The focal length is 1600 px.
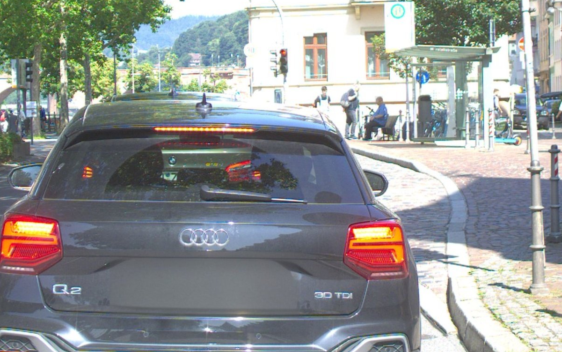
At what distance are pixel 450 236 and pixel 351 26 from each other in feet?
176

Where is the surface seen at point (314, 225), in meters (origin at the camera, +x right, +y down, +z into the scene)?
(0.13, 0.19, 6.08)

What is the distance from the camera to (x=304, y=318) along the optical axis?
601cm

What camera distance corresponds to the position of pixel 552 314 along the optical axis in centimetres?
990

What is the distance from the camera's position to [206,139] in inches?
251

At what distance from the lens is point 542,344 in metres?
8.99

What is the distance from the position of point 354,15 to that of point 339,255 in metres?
64.2

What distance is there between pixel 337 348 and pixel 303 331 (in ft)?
0.48

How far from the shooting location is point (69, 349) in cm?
594

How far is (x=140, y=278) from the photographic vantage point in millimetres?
5930

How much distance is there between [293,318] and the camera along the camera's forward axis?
19.7 feet

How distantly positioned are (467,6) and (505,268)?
31.1 m

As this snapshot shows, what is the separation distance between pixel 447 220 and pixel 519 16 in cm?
2815

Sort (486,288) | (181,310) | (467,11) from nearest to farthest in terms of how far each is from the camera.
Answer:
(181,310) < (486,288) < (467,11)

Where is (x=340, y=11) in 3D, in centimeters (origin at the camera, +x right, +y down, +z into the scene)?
(258, -714, 6986)

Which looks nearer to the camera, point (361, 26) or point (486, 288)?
point (486, 288)

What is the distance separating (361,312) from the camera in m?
6.06

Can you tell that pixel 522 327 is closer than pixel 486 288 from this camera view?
Yes

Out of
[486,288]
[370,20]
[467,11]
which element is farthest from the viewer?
[370,20]

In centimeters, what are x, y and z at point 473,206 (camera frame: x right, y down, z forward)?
(243, 38, 2035)

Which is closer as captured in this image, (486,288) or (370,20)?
(486,288)

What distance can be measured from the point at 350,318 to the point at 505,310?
14.7 feet

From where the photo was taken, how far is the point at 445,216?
18778 millimetres
